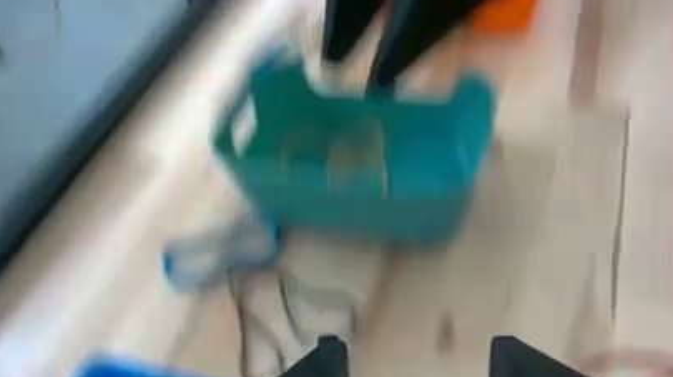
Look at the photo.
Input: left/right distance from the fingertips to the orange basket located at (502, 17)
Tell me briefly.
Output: 9.1 cm to the right, roughly.
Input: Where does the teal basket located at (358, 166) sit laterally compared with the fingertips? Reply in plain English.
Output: For the teal basket located at (358, 166): 2.0 cm to the left.
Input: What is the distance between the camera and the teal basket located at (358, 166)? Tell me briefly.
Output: 35.8 cm.
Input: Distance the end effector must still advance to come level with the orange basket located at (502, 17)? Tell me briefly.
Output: Estimated 36.4 cm.
